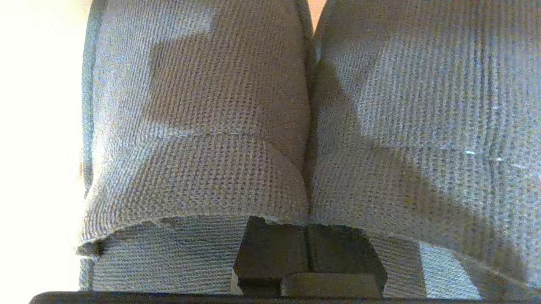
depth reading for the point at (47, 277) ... 255 mm
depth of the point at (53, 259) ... 254 mm
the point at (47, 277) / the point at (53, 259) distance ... 19 mm
